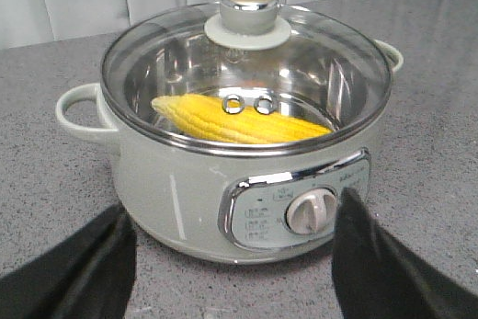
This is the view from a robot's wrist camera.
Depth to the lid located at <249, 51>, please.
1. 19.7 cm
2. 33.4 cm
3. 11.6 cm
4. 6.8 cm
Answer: 2
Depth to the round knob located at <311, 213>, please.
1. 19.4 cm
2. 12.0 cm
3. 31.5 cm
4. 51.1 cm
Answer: 3
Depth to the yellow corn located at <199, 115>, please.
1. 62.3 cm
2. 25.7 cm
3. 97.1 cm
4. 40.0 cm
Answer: 4
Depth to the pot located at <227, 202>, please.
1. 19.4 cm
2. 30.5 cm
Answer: 2
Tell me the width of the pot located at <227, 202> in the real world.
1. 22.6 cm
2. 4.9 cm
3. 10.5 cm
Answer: 1
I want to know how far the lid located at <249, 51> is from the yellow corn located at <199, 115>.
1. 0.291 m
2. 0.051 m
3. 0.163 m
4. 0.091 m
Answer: 4
